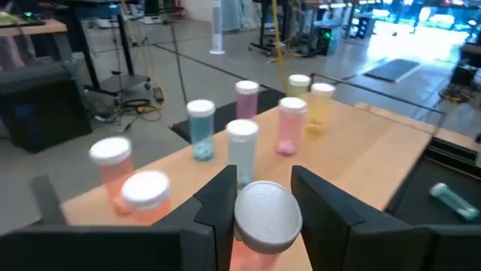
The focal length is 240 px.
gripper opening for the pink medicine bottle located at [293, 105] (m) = 0.027
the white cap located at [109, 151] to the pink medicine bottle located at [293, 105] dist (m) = 0.169
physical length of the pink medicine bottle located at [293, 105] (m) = 0.066
